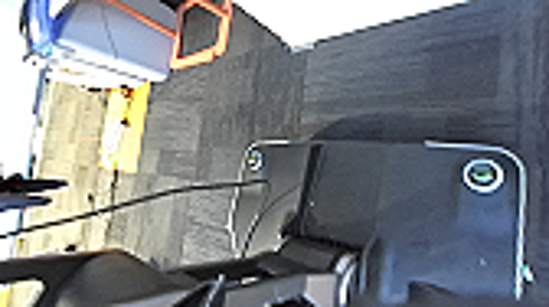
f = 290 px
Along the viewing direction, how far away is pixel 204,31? approximately 156.0 centimetres
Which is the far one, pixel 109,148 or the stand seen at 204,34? pixel 109,148
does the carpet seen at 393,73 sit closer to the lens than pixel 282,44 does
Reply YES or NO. YES
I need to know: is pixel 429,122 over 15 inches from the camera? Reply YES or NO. YES
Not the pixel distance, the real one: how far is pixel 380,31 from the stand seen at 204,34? approximately 97.4 centimetres
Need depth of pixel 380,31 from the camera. approximately 95.0 centimetres
